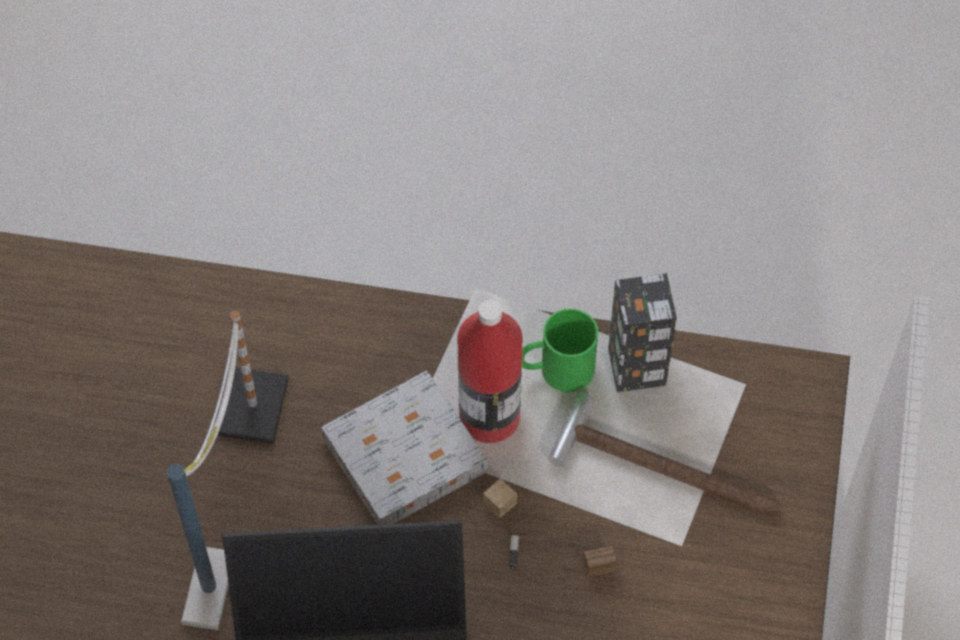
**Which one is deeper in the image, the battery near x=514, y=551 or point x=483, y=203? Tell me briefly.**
Probably point x=483, y=203.

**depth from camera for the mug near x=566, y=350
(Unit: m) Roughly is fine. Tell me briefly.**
Roughly 3.2 m from the viewpoint.

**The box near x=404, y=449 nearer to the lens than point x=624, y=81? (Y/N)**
Y

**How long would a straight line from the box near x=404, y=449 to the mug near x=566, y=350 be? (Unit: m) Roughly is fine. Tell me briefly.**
0.3 m

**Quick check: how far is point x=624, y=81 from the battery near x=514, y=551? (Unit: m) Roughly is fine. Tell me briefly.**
1.4 m or so.

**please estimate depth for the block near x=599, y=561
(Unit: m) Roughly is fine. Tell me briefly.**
Roughly 3.0 m.

